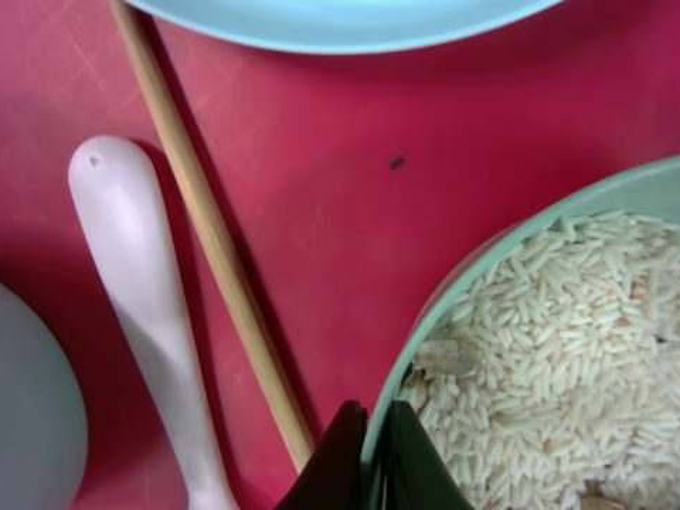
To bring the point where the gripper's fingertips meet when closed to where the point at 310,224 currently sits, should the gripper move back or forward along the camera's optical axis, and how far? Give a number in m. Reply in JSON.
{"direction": "forward", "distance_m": 0.022}

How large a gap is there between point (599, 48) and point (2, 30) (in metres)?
0.142

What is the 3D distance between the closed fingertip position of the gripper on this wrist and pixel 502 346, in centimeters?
3.5

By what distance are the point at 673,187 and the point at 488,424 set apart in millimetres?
65

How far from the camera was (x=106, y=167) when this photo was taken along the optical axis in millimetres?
113

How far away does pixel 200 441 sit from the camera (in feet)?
0.421

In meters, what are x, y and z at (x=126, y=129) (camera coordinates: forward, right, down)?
(0.118, -0.053, -0.031)

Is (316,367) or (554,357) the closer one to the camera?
(554,357)

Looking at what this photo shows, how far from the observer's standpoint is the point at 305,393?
12.7cm

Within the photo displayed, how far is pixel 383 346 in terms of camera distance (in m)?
0.120

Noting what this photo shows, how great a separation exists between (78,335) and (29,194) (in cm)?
4.0

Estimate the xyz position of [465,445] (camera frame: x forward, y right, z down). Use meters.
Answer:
(0.107, 0.030, 0.045)

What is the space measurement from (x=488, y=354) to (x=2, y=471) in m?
0.106

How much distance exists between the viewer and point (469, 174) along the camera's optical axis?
0.352 ft

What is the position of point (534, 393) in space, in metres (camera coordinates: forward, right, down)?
(0.104, 0.046, 0.032)

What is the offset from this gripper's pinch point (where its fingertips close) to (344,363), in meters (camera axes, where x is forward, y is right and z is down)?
(0.029, -0.005, -0.006)

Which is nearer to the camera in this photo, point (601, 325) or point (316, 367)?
point (601, 325)

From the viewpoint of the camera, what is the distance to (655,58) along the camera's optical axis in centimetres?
9.6

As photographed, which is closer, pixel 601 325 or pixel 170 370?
pixel 601 325

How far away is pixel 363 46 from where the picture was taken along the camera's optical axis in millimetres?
85

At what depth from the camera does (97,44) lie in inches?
4.51

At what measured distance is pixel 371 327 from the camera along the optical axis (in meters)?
0.120

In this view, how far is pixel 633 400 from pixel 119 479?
0.477 feet

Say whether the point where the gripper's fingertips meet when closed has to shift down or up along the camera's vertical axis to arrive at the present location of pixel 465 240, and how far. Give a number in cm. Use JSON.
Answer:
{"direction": "up", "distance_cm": 3.8}
